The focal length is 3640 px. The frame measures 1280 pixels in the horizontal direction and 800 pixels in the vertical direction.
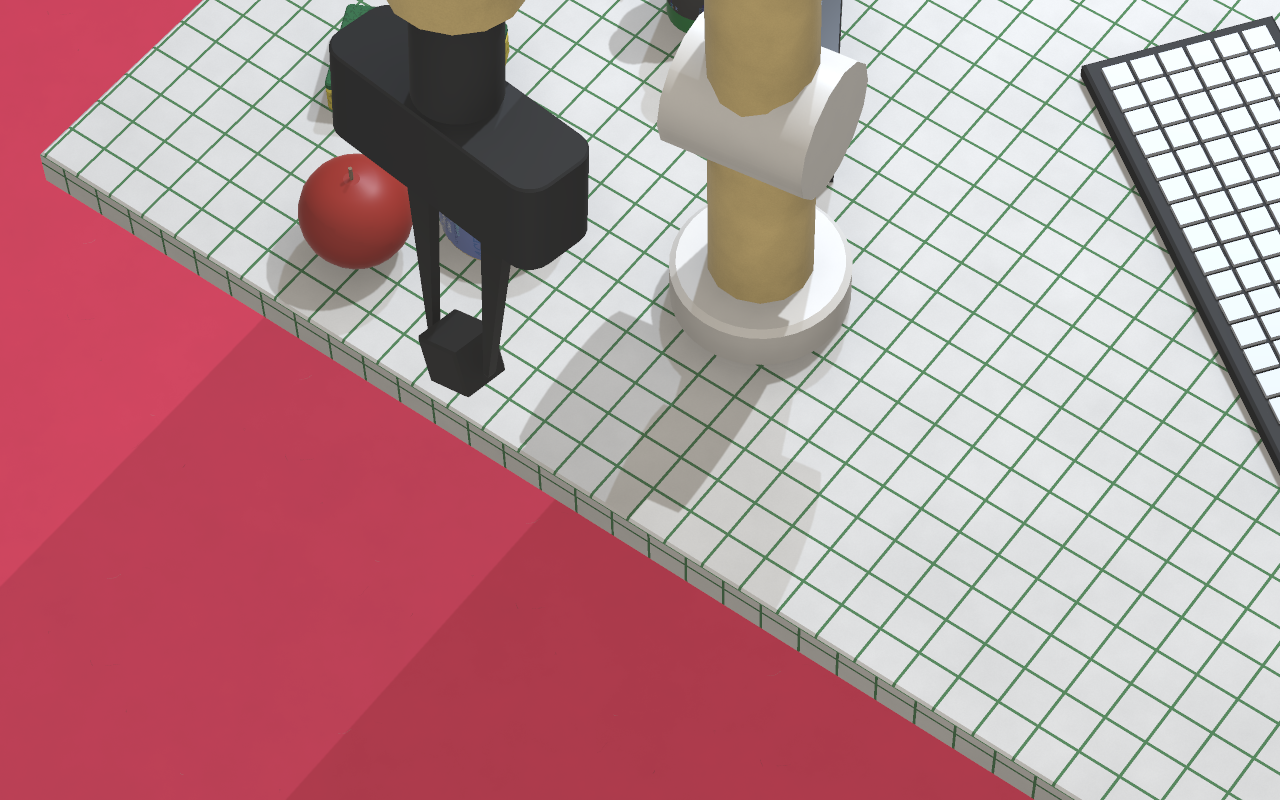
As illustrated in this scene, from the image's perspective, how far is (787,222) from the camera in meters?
2.109

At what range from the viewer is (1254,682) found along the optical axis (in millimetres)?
2058

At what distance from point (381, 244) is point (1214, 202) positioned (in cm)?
51.0

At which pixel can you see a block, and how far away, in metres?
(457,353), 1.751 metres

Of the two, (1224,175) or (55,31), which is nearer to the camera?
(1224,175)

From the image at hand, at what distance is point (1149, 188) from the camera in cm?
223.9

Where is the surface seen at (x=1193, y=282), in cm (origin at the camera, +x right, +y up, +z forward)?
(33.5, 7.1, 219.9)

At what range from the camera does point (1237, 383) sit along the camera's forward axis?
2163 millimetres

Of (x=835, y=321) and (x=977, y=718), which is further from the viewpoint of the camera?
(x=835, y=321)

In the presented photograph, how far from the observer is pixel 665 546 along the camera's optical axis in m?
2.120

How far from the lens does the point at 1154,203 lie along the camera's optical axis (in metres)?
2.232

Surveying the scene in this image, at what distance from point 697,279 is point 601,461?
0.415ft

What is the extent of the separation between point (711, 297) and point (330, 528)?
1063 millimetres

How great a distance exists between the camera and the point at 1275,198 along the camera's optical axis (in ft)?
7.312

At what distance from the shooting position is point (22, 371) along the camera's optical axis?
3.275m

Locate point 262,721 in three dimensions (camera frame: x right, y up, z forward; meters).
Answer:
(-0.319, -0.271, 3.067)

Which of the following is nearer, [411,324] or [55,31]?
[411,324]

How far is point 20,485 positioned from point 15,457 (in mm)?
31
